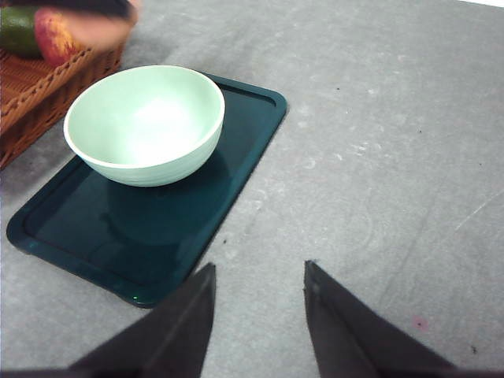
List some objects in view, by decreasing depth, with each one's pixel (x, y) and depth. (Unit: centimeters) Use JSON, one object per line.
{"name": "green avocado", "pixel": [17, 37], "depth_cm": 40.6}
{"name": "red apple", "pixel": [57, 45], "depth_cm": 37.1}
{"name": "light green bowl", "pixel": [147, 126], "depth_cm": 34.8}
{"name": "brown wicker basket", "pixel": [35, 94], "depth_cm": 32.2}
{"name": "dark green tray", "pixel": [138, 245], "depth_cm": 29.1}

